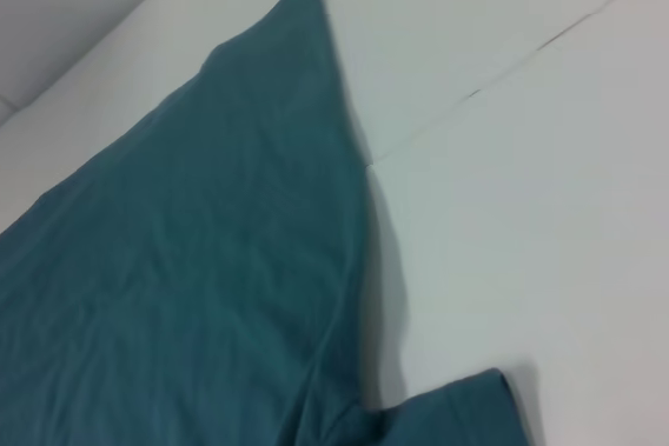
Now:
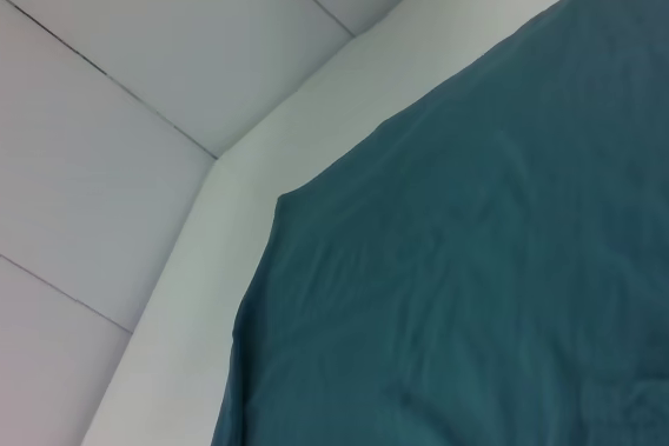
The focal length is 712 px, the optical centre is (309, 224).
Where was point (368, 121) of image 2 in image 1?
[28, 196]
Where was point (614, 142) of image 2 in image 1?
[232, 206]
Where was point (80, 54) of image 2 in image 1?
out of view
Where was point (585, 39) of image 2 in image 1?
[212, 113]
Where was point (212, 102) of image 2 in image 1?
out of view
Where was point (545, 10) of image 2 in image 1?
[183, 86]
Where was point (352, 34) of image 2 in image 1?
[15, 108]
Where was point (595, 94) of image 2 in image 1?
[219, 163]
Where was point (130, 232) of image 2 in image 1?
out of view
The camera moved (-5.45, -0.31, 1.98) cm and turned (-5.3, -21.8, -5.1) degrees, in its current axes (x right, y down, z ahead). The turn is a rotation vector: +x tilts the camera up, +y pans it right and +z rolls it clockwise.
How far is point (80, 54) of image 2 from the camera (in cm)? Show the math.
Match in image 1: out of view, so can't triangulate
Depth ≈ 117.2 cm
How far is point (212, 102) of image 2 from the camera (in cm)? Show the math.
Match in image 1: out of view, so can't triangulate
Depth ≈ 121.4 cm
